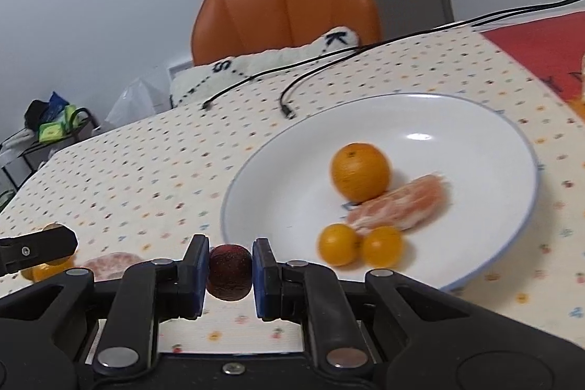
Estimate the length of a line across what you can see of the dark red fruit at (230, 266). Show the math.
Actual size: about 1.9 cm
Edge pixels: (228, 301), (232, 244)
Apparent size = sqrt((232 - 228)^2 + (301 - 244)^2) = 57 px
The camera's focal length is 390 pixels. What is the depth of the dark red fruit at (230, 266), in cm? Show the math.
Distance from the camera = focal length * actual size / apparent size = 390 * 1.9 / 57 = 13.0 cm
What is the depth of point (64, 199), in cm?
46.7
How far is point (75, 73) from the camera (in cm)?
187.6
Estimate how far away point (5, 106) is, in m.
2.01
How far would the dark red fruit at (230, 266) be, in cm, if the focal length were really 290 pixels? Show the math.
Distance from the camera = focal length * actual size / apparent size = 290 * 1.9 / 57 = 9.7 cm
